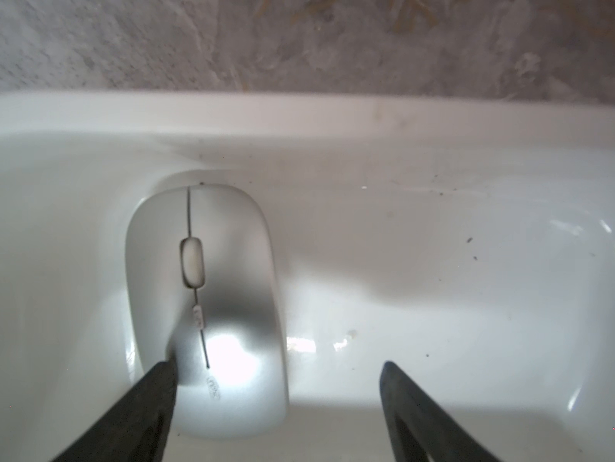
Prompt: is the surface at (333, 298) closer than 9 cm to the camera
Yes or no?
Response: No.

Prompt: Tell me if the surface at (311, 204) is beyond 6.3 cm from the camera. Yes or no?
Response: Yes.

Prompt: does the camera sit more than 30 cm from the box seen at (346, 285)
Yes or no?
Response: No.

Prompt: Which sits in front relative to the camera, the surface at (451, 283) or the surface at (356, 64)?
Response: The surface at (356, 64).

